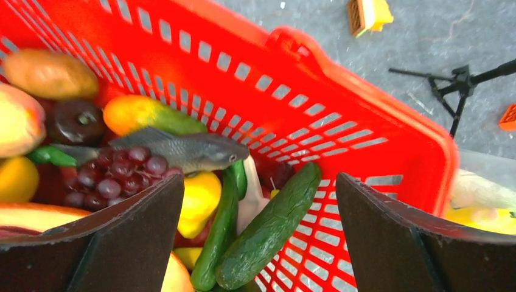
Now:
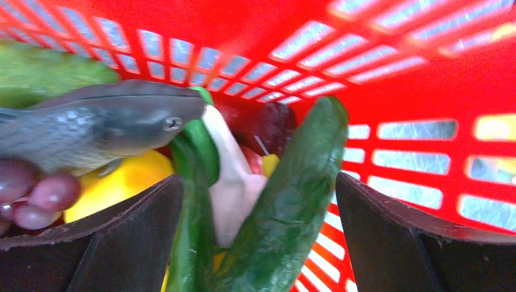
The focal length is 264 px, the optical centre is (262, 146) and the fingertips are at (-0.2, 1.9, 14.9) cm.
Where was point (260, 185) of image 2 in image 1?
[266, 202]
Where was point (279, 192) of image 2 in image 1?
[277, 203]
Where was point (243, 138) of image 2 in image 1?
[263, 178]
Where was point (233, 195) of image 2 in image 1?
[251, 209]
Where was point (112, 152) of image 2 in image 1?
[201, 165]
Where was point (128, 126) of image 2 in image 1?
[213, 154]
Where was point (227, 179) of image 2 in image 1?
[249, 200]
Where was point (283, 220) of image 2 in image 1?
[277, 216]
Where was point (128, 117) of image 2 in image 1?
[214, 150]
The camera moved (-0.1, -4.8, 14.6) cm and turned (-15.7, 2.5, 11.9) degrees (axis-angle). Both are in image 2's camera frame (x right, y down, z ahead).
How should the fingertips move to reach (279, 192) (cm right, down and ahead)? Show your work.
In image 1: (277, 203)
Lens distortion: small
With the camera's turn undone = (277, 203) rotated by (15.7, -2.5, -11.9) degrees = (269, 127)
Shift in y = 127 − 192 = -65 px
Pixels from centre = 127 − 146 = -19 px
Depth = (focal length × move down − pixels from centre × move ahead) / shift = (264 × (-4.8) − (-19) × 14.6) / (-65) = (-1267.2 − (-277.4)) / (-65) = -989.8 / (-65) = 15.2 cm
Right of the camera = (x − centre x) × depth / focal length = (279 − 262) × 15.2 / 264 = 1.0 cm
Down from the camera = (y − centre y) × depth / focal length = (192 − 146) × 15.2 / 264 = 2.6 cm
From the fingertips = (right, down, depth) − fingertips = (1.0, 2.6, 15.2) − (-0.2, 1.9, 14.9) = (1.2, 0.7, 0.3) cm
Between the fingers? yes
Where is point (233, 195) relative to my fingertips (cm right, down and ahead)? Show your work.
In image 1: (251, 209)
Lens distortion: small
With the camera's turn undone = (251, 209) rotated by (15.7, -2.5, -11.9) degrees = (245, 138)
Shift in y = 138 − 195 = -57 px
Pixels from centre = 138 − 146 = -8 px
Depth = (focal length × move down − pixels from centre × move ahead) / shift = (264 × (-4.8) − (-8) × 14.6) / (-57) = (-1267.2 − (-116.8)) / (-57) = -1150.4 / (-57) = 20.2 cm
Right of the camera = (x − centre x) × depth / focal length = (233 − 262) × 20.2 / 264 = -2.2 cm
Down from the camera = (y − centre y) × depth / focal length = (195 − 146) × 20.2 / 264 = 3.7 cm
From the fingertips = (right, down, depth) − fingertips = (-2.2, 3.7, 20.2) − (-0.2, 1.9, 14.9) = (-2.0, 1.8, 5.3) cm
Between the fingers? no
